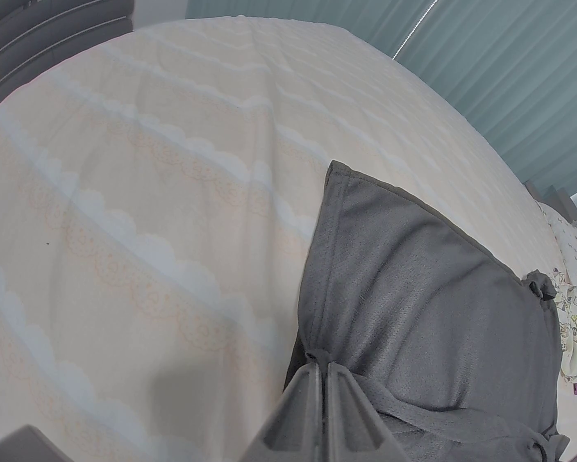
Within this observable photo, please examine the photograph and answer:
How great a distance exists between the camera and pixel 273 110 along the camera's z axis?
0.641ft

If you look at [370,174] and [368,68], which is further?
[368,68]

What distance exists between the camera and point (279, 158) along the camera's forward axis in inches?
6.59

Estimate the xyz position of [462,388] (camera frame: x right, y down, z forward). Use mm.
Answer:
(133, 120, 103)

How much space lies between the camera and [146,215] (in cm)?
11.4

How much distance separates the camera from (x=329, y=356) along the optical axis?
96mm

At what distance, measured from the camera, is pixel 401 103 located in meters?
0.384

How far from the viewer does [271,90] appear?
21.9cm

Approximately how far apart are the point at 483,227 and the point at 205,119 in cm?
38.7

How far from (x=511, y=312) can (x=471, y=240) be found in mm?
113

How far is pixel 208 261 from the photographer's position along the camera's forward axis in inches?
4.38

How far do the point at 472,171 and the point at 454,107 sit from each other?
1.148m

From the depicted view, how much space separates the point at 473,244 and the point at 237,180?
0.263 metres

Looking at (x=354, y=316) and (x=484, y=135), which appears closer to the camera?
(x=354, y=316)

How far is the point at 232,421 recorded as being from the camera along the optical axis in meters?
0.075

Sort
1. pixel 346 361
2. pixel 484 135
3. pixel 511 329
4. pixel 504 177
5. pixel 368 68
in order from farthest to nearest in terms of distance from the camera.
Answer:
pixel 484 135
pixel 504 177
pixel 368 68
pixel 511 329
pixel 346 361

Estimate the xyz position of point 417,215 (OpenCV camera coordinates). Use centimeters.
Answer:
(11.9, -1.8, 17.7)

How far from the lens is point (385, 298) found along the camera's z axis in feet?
0.407

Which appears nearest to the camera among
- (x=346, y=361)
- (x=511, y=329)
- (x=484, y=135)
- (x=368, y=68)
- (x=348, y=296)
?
(x=346, y=361)

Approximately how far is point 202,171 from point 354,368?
0.501ft

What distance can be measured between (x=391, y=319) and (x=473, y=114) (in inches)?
63.76

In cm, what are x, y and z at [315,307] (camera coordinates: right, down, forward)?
(1.4, 4.2, 11.2)

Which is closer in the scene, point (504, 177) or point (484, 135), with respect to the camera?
point (504, 177)
